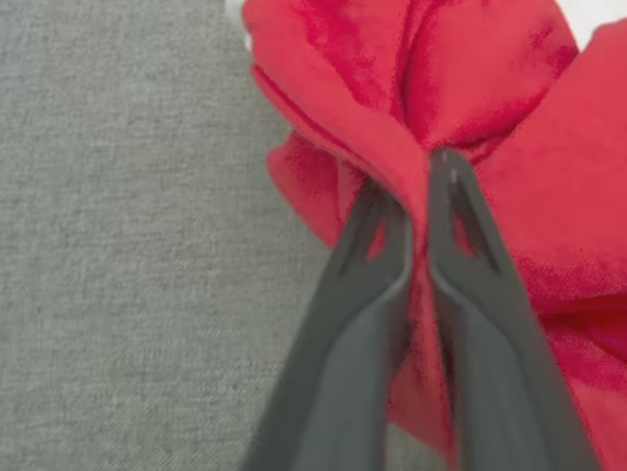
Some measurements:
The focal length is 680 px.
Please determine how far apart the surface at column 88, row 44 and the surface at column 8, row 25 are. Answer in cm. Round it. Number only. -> 3
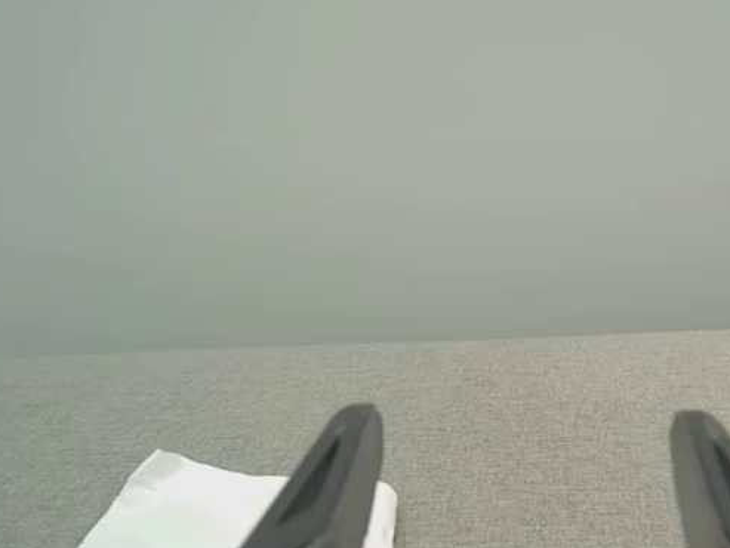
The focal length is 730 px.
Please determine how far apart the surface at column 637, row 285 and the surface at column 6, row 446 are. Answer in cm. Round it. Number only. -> 47
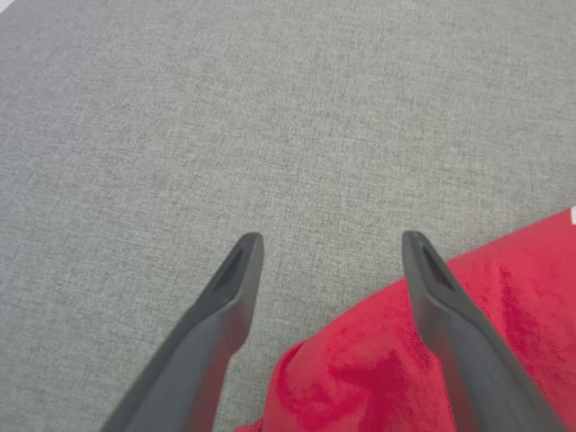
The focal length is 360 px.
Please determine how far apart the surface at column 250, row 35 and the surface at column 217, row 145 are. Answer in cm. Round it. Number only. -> 8
